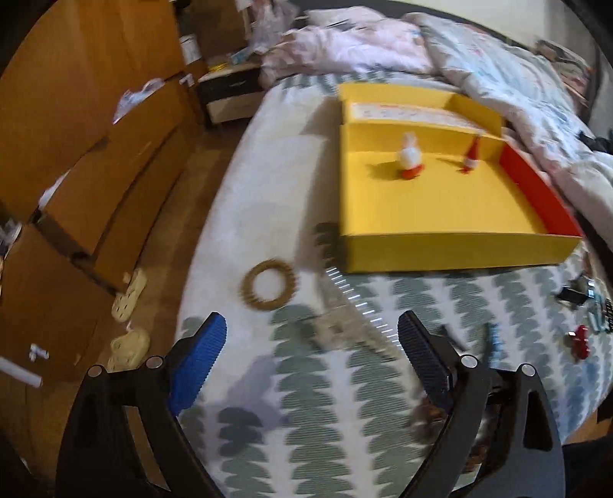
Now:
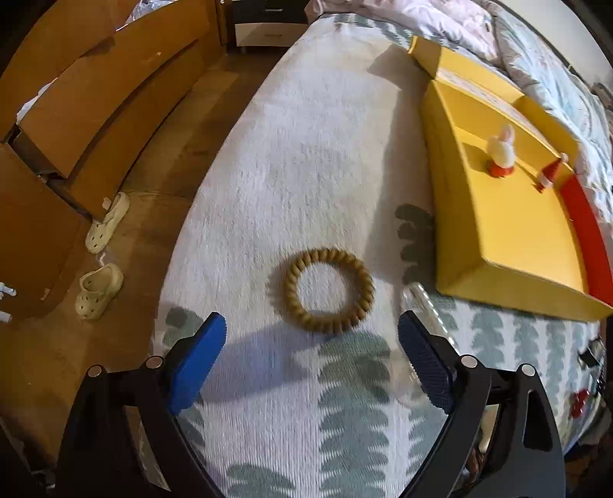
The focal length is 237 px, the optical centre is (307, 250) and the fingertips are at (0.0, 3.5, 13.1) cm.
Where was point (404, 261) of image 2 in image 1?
[323, 258]
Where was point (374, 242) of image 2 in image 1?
[299, 251]
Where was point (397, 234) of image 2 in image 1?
[316, 242]
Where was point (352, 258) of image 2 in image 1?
[284, 265]
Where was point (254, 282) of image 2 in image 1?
[231, 291]
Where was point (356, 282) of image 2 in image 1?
[288, 277]
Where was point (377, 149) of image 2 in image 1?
[302, 195]
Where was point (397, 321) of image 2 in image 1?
[321, 296]
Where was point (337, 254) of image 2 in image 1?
[273, 263]
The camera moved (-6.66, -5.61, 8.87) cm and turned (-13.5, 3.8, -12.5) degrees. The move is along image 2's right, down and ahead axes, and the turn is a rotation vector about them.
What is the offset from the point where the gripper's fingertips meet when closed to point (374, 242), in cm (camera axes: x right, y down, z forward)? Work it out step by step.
Match in image 1: (299, 251)
Lens distortion: small
Corrected for the turn = (299, 251) rotated by (13.5, -3.8, 12.5) degrees = (289, 191)
Shift in x = 289 - 374 = -85 px
Pixels from centre = 289 - 307 = -18 px
Depth = (focal length × move right - pixels from centre × move ahead) / shift = (237 × (-6.66) - (-18) × 8.87) / (-85) = (-1578.42 - (-159.66)) / (-85) = -1418.76 / (-85) = 16.7 cm
Right of the camera = (x - centre x) × depth / focal length = (374 - 307) × 16.7 / 237 = 4.7 cm
Down from the camera = (y - centre y) × depth / focal length = (242 - 250) × 16.7 / 237 = -0.6 cm
From the fingertips = (right, down, depth) - fingertips = (4.7, -0.6, 16.7) - (0.0, 3.5, 13.1) = (4.7, -4.1, 3.6) cm
Between the fingers? no
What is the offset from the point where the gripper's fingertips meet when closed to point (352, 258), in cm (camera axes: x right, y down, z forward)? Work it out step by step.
Match in image 1: (284, 265)
Lens distortion: small
Corrected for the turn = (284, 265) rotated by (13.5, -3.8, 12.5) degrees = (271, 202)
Shift in x = 271 - 352 = -81 px
Pixels from centre = 271 - 307 = -36 px
Depth = (focal length × move right - pixels from centre × move ahead) / shift = (237 × (-6.66) - (-36) × 8.87) / (-81) = (-1578.42 - (-319.32)) / (-81) = -1259.1 / (-81) = 15.5 cm
Right of the camera = (x - centre x) × depth / focal length = (352 - 307) × 15.5 / 237 = 2.9 cm
Down from the camera = (y - centre y) × depth / focal length = (258 - 250) × 15.5 / 237 = 0.5 cm
From the fingertips = (right, down, depth) - fingertips = (2.9, 0.5, 15.5) - (0.0, 3.5, 13.1) = (2.9, -3.0, 2.4) cm
Between the fingers? no
